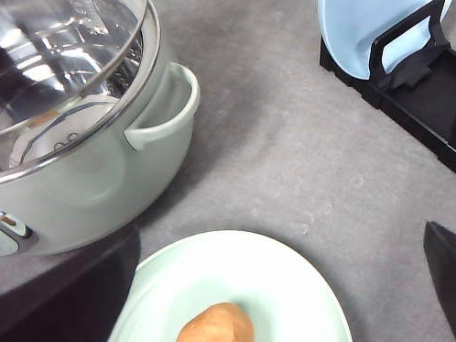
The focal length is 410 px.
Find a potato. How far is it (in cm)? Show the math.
Location: (221, 334)
Edges: (181, 330), (253, 330)
Size in the image = 253 - 181 = 72 px
True size ~ 5.1 cm
Depth = focal length * true size / size in the image = 410 * 5.1 / 72 = 29.0 cm
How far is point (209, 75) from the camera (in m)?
0.489
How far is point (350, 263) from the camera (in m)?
0.361
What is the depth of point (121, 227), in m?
0.364
